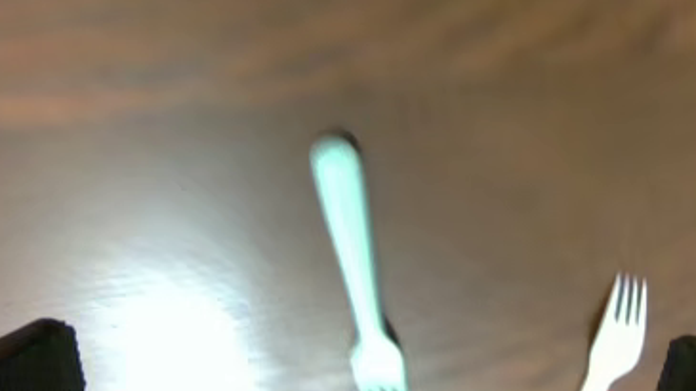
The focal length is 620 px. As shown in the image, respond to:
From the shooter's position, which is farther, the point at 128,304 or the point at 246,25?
the point at 128,304

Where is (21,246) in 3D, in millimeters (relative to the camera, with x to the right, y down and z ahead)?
(-160, 25, 310)

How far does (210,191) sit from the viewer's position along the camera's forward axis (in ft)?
1.008

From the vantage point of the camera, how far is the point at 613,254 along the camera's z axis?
0.328 metres

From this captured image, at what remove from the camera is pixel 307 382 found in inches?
13.38

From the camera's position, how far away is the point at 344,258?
32.1cm

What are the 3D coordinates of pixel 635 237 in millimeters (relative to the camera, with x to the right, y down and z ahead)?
(153, 22, 326)

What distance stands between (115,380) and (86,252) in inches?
2.82

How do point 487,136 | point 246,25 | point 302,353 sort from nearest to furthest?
1. point 246,25
2. point 487,136
3. point 302,353

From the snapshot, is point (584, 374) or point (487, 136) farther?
point (584, 374)

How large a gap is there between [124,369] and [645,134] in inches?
11.61

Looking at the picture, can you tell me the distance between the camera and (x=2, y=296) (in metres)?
0.317

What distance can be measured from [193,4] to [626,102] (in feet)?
0.710

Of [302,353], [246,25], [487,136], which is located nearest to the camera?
[246,25]

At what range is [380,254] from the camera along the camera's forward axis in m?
0.321

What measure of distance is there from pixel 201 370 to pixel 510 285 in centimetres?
16.9

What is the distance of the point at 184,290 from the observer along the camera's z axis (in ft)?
1.054

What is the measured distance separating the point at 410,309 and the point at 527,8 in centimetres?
16.4

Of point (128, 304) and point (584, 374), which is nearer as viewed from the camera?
point (128, 304)

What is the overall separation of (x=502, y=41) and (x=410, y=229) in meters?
0.104

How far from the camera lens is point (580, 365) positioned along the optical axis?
34.6 centimetres

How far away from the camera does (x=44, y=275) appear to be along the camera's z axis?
315 mm

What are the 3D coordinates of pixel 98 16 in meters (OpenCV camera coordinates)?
(-0.114, -0.082, 0.281)
